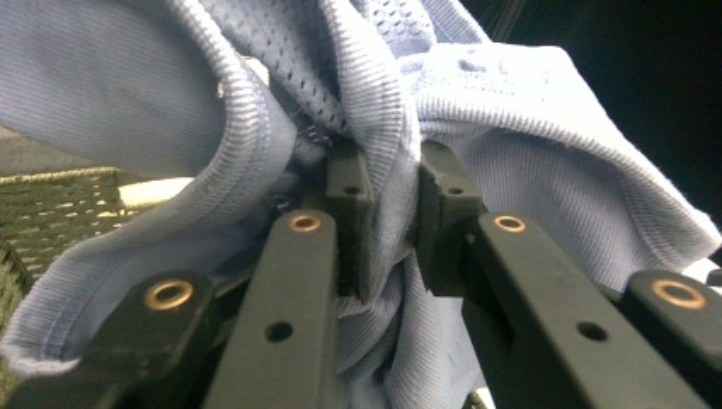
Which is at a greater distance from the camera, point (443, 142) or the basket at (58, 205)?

basket at (58, 205)

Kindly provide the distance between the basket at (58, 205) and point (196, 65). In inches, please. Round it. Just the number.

10

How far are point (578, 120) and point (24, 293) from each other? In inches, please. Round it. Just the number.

16

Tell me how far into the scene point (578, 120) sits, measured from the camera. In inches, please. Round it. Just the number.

4

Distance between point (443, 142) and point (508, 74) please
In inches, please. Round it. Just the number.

1

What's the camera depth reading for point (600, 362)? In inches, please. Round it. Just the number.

2

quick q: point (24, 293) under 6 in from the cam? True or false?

False

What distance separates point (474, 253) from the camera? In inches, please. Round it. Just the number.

3

